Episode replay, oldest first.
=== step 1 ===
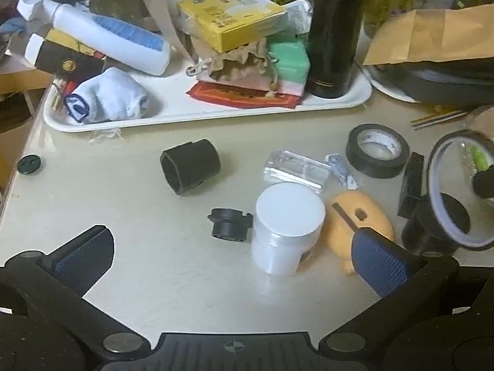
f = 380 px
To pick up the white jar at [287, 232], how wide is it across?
1.9 inches.
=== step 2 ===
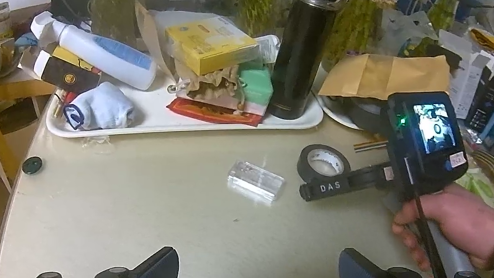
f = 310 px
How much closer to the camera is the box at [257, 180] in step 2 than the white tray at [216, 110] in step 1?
3.0 inches.
